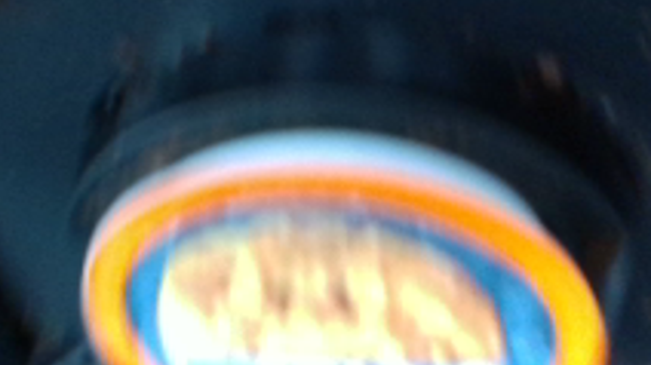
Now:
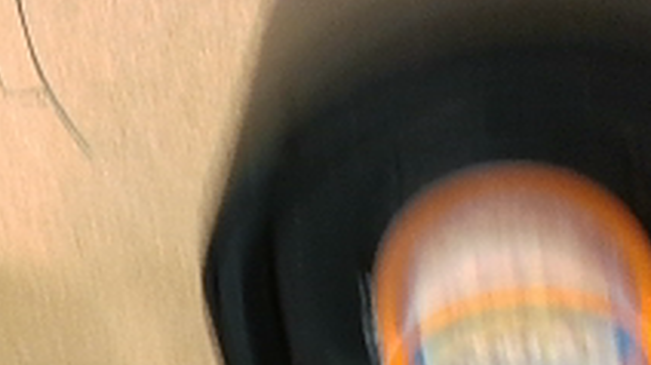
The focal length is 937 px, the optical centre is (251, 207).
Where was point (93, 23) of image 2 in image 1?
out of view
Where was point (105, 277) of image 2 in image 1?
hidden
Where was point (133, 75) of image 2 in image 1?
out of view
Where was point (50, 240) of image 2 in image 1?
out of view
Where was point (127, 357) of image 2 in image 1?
hidden
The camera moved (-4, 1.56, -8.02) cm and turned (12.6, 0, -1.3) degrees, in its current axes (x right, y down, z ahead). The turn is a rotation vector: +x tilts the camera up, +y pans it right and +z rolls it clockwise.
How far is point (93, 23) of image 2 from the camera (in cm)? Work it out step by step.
Same point in image 1: out of view, so can't triangulate
Estimated depth ~ 46.8 cm
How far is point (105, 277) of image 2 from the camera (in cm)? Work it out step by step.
Same point in image 1: hidden, so can't triangulate
Estimated depth ~ 57.0 cm
